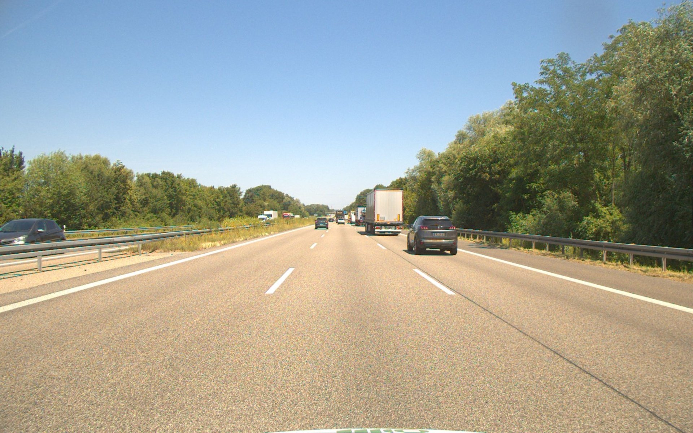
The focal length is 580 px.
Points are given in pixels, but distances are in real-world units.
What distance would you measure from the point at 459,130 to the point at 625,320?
6973 cm

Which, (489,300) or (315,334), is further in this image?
(489,300)

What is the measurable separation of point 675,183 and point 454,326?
19421 mm

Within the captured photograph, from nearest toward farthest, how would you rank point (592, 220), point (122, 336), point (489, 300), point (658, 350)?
point (658, 350), point (122, 336), point (489, 300), point (592, 220)

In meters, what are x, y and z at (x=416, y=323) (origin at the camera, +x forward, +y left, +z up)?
(8.32, -0.92, -1.51)

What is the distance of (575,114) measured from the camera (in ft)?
101

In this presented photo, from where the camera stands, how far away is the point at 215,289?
12324 millimetres

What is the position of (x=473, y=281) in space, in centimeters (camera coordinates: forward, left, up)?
(1418, -294, -160)

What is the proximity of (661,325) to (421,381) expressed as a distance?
4.95m

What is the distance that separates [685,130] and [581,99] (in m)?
7.97

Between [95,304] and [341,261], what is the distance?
36.5 ft

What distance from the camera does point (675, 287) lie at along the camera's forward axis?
13330 mm

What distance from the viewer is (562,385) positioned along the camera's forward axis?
5370 millimetres

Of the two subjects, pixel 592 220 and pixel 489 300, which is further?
pixel 592 220

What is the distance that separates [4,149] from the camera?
6030cm

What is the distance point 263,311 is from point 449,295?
13.0 ft

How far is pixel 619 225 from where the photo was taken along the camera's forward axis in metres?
31.0

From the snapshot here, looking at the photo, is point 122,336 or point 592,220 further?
point 592,220

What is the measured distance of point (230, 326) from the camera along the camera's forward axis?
26.6 feet

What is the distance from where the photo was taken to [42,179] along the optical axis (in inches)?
2355

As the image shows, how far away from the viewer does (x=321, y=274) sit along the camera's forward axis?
616 inches

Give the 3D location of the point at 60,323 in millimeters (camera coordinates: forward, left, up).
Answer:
(8267, 4133, -1500)

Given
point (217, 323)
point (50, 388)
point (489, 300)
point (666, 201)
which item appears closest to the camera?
point (50, 388)
